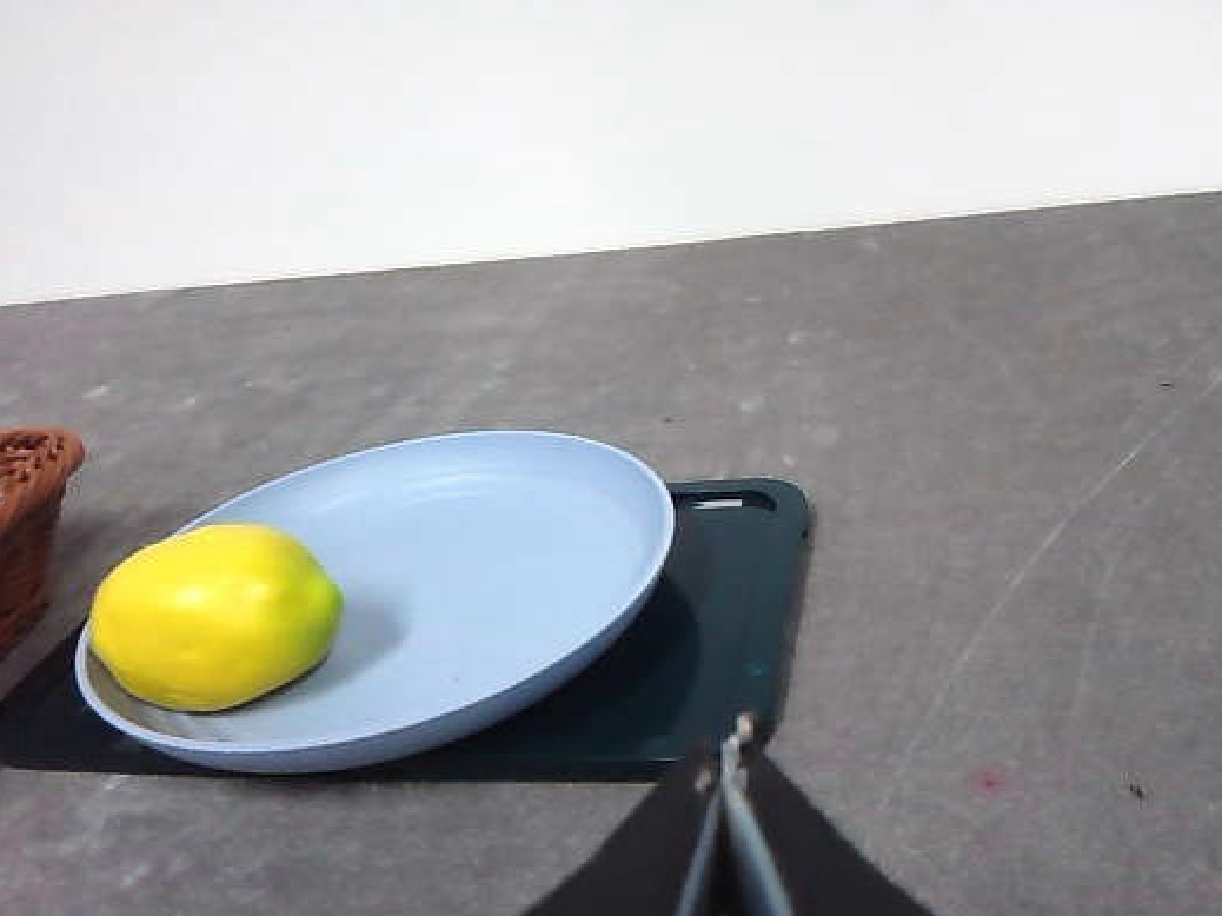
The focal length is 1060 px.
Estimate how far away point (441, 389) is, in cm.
58.4
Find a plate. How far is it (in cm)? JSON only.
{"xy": [493, 559], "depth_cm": 40.1}
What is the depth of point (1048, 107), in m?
0.684
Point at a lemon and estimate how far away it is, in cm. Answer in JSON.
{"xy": [215, 613], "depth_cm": 31.8}
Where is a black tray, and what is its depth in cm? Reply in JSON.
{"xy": [700, 658], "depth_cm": 34.2}
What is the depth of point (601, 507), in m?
0.408
